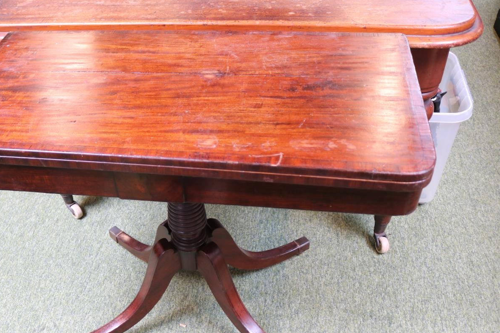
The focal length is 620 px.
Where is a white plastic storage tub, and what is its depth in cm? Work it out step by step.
Position in the image: (448, 119)
Edge pixels: (429, 200), (457, 57)
Apparent size = √((457 − 429)² + (200 − 57)²) = 146 px
Physical size ≈ 37.3 cm
Depth = focal length × physical size / apparent size = 620 × 37.3 / 146 = 158.4 cm
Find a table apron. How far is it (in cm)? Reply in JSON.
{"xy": [175, 190], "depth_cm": 102.2}
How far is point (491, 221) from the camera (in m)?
1.68
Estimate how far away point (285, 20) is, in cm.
120.9
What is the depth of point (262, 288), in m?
1.58
